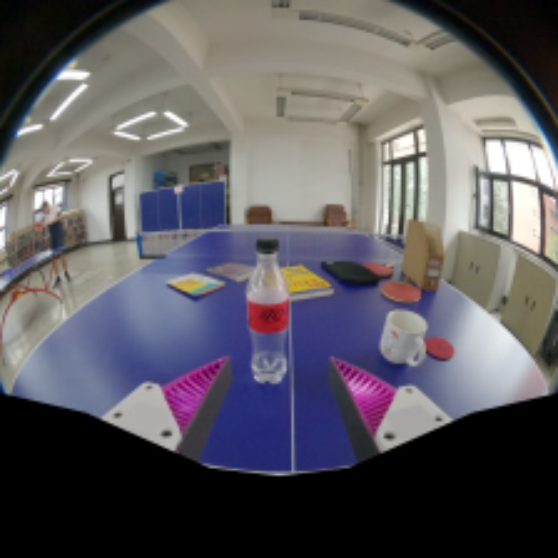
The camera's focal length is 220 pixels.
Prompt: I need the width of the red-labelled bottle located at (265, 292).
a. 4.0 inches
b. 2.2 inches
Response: b. 2.2 inches

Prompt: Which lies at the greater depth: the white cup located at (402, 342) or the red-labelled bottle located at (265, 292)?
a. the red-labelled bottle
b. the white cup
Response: b. the white cup

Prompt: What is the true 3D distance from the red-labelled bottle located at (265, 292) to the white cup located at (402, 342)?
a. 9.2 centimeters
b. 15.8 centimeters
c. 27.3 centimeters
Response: c. 27.3 centimeters

